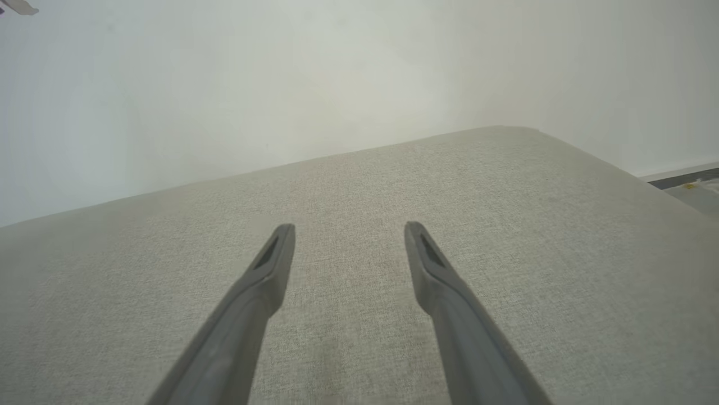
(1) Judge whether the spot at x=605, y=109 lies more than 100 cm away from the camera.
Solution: Nope
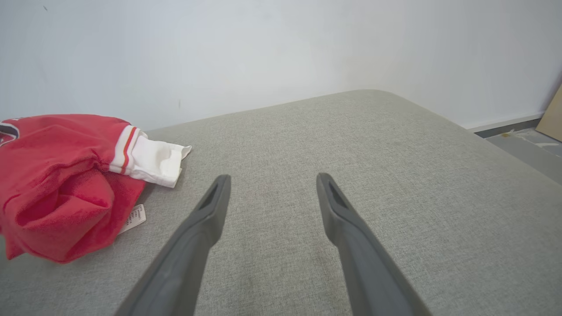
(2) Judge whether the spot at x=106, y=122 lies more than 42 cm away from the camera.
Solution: Nope
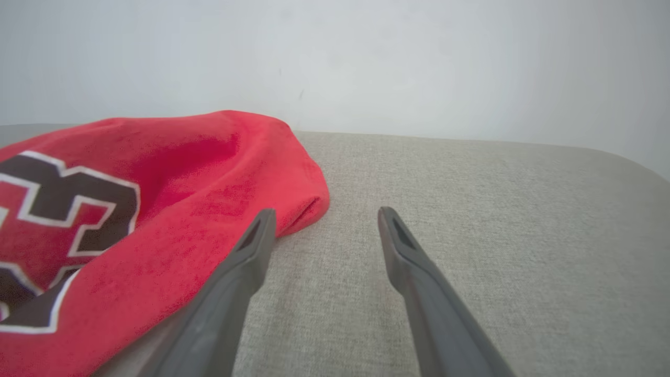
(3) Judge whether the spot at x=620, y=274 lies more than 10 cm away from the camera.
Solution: Yep
